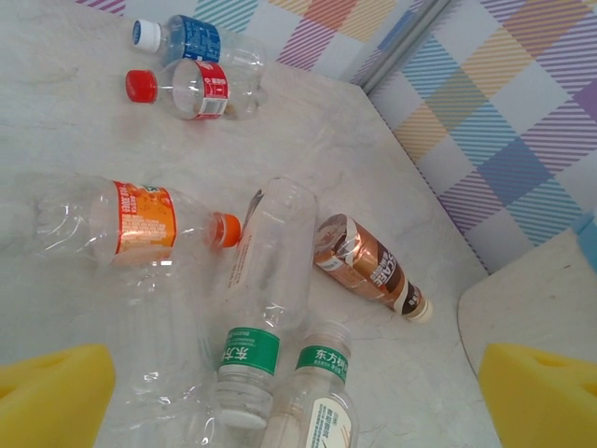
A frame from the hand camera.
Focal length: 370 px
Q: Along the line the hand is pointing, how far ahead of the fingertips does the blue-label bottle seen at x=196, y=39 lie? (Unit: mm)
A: About 393 mm along the axis.
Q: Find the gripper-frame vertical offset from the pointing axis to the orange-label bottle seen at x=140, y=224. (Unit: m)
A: The TCP, moving up or down in the end effector's frame to center on the orange-label bottle seen at x=140, y=224, needs to go 0.036 m down.
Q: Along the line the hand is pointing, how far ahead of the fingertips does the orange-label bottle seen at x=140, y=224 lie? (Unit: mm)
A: About 155 mm along the axis.
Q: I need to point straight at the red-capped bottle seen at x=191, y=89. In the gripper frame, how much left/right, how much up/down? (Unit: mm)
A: To line the gripper up with the red-capped bottle seen at x=191, y=89 in its own frame, it should move 104 mm left and 34 mm up.
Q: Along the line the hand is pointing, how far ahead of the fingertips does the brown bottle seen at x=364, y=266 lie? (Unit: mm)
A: About 240 mm along the axis.
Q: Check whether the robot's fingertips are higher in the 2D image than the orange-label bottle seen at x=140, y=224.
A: No.
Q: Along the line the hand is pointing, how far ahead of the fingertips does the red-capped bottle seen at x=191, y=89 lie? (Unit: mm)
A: About 330 mm along the axis.
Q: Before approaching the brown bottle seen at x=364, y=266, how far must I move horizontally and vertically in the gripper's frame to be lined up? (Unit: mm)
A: Aligning the claw with the brown bottle seen at x=364, y=266 in the gripper frame takes 70 mm right and 124 mm down.
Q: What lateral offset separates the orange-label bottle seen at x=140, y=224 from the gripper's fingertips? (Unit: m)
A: Roughly 0.104 m left for the orange-label bottle seen at x=140, y=224.
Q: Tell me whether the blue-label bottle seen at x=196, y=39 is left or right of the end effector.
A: From what I can see, left.
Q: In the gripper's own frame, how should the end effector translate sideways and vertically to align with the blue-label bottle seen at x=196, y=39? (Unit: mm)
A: The sideways and vertical offset from the gripper's axis to the blue-label bottle seen at x=196, y=39 is 109 mm left and 80 mm up.
